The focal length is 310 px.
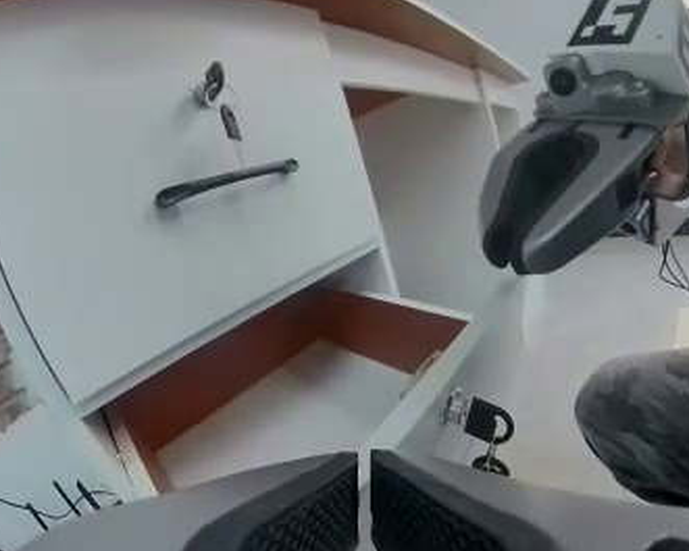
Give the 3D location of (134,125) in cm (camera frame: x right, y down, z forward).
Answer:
(-13.7, -9.9, 17.8)

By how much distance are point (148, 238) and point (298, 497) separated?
0.179 m

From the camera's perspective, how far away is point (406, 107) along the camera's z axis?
786 millimetres

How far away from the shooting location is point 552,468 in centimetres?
44.4

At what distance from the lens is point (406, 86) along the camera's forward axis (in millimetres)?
443

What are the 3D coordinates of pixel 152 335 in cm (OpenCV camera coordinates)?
(-12.2, 3.7, 18.3)

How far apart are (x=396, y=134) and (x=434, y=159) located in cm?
13.4

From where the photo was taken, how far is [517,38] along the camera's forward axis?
1.340m

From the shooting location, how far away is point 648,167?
0.408ft

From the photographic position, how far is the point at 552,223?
0.429 feet

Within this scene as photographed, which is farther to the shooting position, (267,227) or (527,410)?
(527,410)

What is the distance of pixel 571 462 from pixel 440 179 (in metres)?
0.725

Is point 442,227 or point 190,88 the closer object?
point 190,88

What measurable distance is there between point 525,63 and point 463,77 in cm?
126.4

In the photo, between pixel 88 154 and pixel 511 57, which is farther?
pixel 511 57

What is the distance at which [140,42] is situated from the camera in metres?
0.177

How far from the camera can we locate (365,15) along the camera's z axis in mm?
331

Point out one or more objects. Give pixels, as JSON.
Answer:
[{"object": "padlock", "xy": [490, 427]}]
